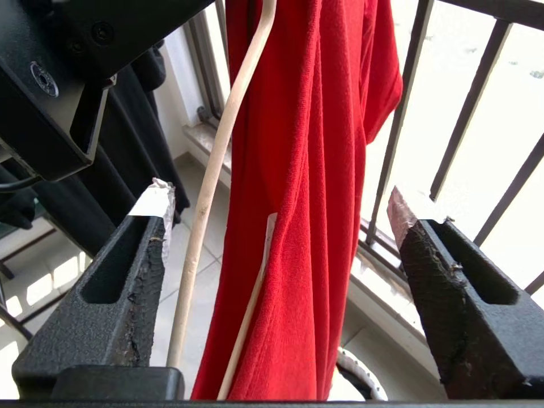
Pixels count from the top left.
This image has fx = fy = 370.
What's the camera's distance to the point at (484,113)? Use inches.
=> 25.9 inches
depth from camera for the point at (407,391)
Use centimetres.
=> 115.2 centimetres
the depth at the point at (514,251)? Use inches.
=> 31.0 inches
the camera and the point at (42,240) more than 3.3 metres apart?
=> no
